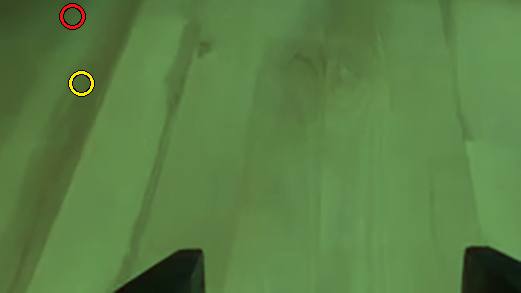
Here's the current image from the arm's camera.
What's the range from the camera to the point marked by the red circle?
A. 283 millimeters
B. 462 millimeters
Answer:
B
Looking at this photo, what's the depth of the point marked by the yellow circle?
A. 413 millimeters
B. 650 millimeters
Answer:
A
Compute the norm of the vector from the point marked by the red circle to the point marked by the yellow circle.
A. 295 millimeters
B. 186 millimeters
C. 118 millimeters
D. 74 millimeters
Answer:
D
